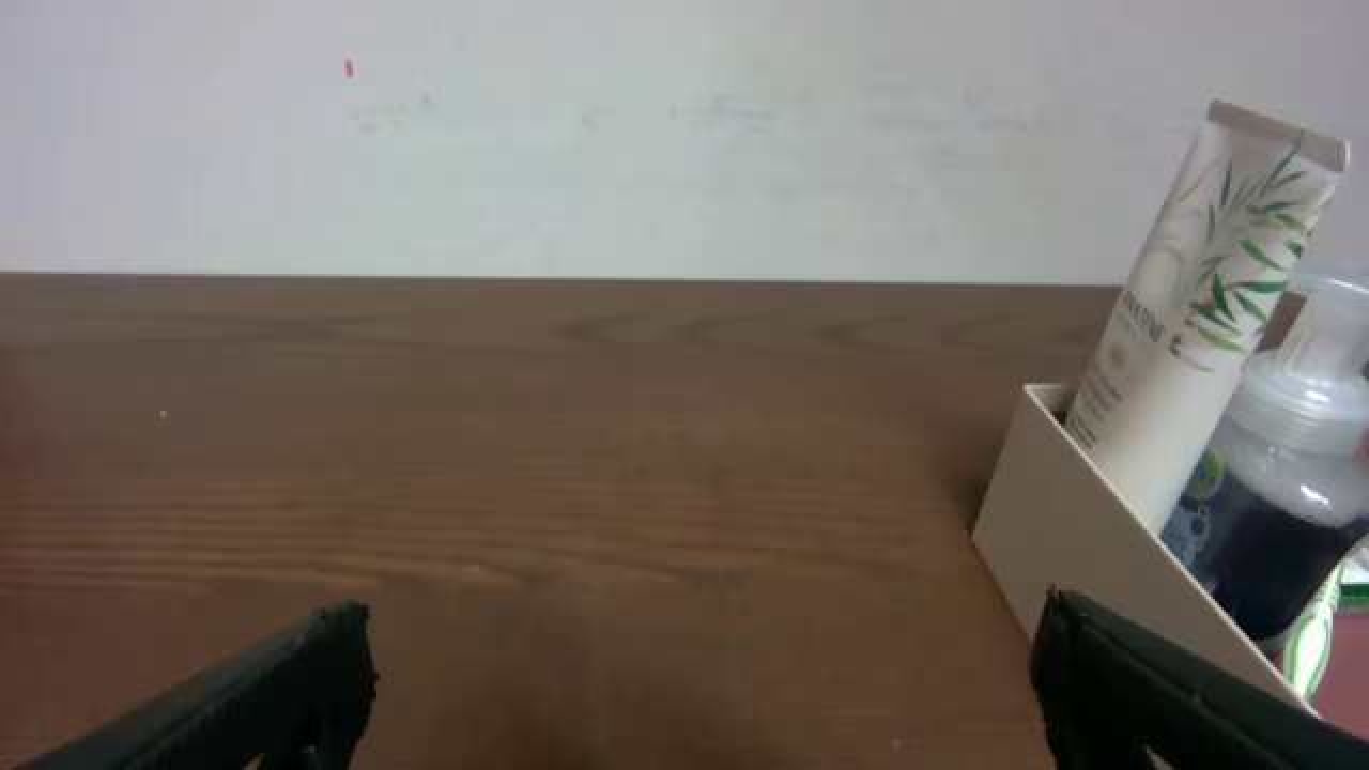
How long is the white tube at (x=1263, y=170) please? Tell me briefly.
Around 125 mm long.
